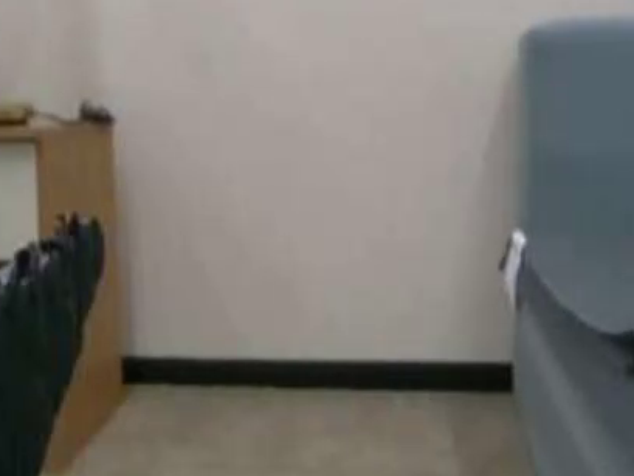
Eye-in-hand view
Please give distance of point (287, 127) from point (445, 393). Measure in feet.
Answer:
1.8 feet
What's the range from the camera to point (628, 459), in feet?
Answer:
2.0 feet
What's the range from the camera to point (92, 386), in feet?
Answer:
4.7 feet
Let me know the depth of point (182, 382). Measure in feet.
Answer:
5.5 feet
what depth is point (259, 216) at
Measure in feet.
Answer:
5.3 feet
